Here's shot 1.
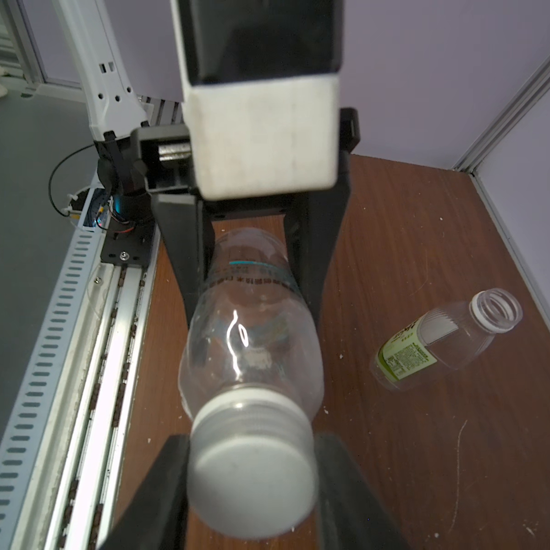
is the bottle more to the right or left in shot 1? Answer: right
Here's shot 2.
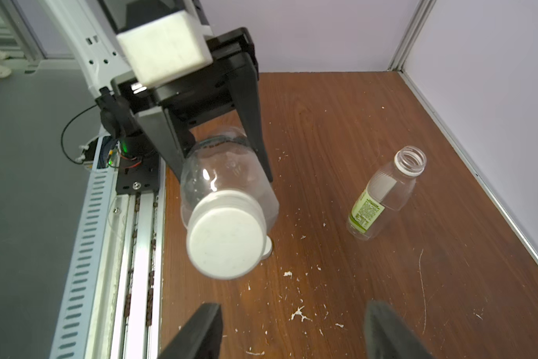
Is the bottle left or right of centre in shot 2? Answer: right
